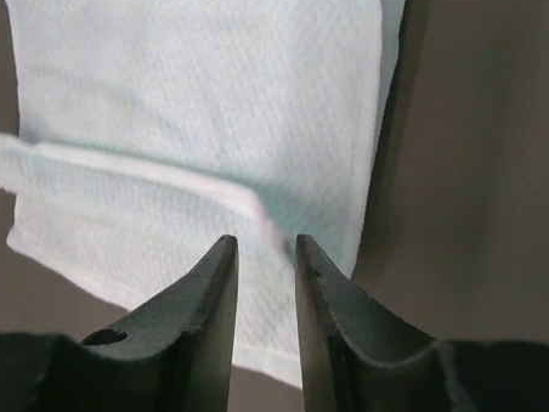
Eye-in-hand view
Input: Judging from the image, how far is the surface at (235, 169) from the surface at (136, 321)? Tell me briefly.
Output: Just about 14.2 centimetres.
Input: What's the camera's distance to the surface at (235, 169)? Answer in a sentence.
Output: Its depth is about 22.0 centimetres.
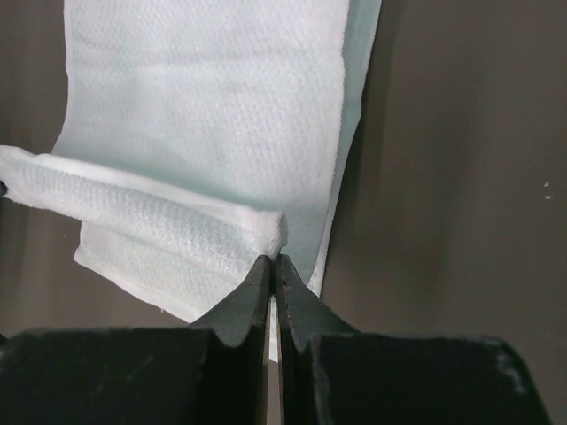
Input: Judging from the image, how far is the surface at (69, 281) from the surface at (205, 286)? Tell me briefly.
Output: Just about 17.7 centimetres.
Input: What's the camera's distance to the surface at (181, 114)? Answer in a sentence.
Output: Its depth is about 22.9 centimetres.
